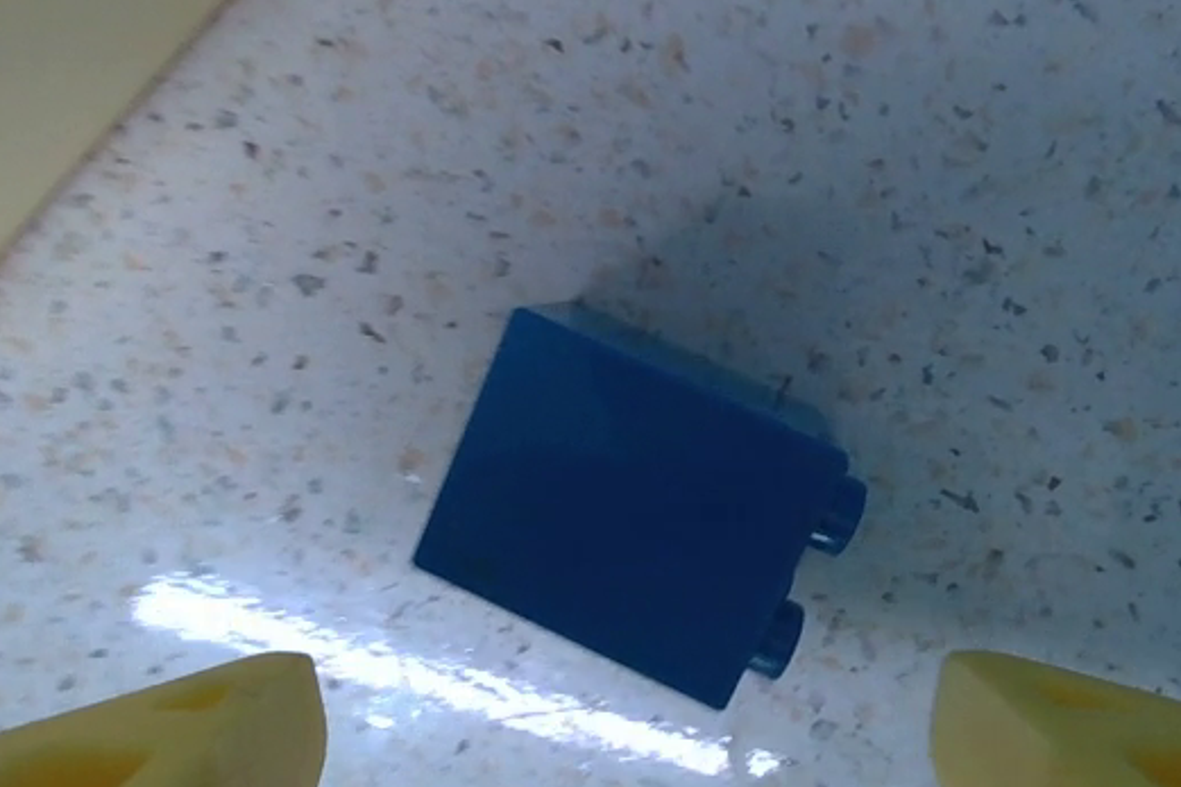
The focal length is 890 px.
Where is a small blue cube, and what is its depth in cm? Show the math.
Pixel: (638, 495)
Edge pixels: (470, 422), (791, 571)
Size in pixels = √((791 − 470)² + (571 − 422)²) = 354 px
Actual size ≈ 3.8 cm
Depth = focal length × actual size ÷ size in pixels = 890 × 3.8 ÷ 354 = 9.6 cm
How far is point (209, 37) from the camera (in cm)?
12.8
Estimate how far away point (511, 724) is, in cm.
13.2
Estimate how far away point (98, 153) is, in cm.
13.2
